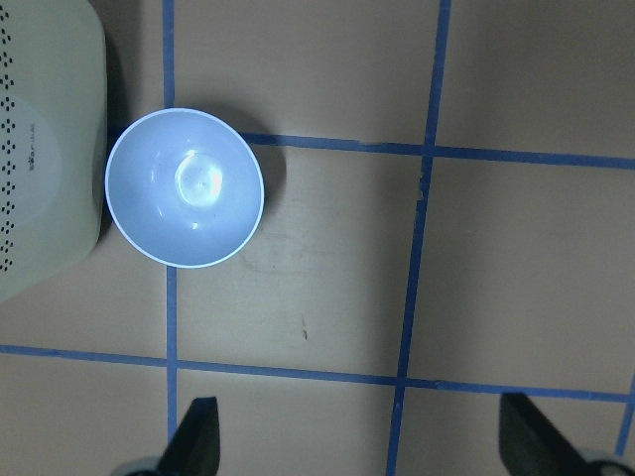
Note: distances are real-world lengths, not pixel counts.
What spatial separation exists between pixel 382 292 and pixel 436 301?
0.054 meters

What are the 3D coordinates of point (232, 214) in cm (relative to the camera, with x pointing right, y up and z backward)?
(-8.3, 2.4, -43.4)

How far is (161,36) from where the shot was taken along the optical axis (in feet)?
1.345

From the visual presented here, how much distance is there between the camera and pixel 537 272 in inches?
17.61

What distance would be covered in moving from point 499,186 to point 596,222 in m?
0.100

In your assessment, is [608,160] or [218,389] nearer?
[608,160]

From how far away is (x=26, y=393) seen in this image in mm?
500

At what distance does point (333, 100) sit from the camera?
0.417m

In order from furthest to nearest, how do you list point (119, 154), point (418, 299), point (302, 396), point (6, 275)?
point (302, 396)
point (418, 299)
point (119, 154)
point (6, 275)

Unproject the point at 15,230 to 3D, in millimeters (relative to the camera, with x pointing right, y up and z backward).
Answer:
(-208, 6, -313)

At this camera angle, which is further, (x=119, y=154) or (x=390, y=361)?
(x=390, y=361)

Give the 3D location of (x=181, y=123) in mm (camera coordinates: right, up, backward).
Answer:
(-118, 99, -390)

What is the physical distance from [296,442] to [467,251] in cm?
27.6

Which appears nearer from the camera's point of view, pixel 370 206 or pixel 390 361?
pixel 370 206

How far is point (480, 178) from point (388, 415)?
26.3 cm

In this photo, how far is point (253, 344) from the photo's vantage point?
47.7 cm

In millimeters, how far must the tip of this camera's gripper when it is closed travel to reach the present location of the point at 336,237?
293

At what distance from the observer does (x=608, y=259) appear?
44.2cm

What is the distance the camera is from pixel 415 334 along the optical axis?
0.467m

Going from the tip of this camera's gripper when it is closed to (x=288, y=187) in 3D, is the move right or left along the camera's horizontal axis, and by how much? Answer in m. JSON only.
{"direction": "left", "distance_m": 0.043}

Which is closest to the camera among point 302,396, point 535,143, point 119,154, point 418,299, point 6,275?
point 6,275

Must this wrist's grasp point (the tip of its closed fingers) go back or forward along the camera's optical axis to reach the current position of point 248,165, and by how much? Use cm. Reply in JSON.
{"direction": "forward", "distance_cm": 24.5}

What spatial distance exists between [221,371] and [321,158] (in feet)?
0.808

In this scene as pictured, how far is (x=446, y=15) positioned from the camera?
39.7cm

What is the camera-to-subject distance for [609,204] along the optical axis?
430 millimetres

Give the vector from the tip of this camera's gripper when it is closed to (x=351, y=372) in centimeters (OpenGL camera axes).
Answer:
(2.0, -8.1, -32.0)

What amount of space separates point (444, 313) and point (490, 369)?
0.079 metres
